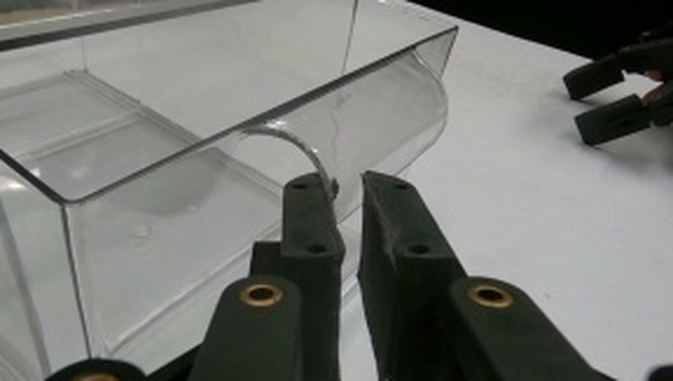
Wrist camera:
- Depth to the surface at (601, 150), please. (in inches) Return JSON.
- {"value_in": 14.4}
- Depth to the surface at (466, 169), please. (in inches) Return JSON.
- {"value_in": 12.2}
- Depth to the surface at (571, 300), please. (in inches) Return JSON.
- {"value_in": 9.2}
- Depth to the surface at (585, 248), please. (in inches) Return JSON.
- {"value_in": 10.5}
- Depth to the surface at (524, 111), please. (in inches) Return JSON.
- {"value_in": 15.8}
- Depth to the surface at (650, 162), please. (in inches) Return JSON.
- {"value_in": 14.4}
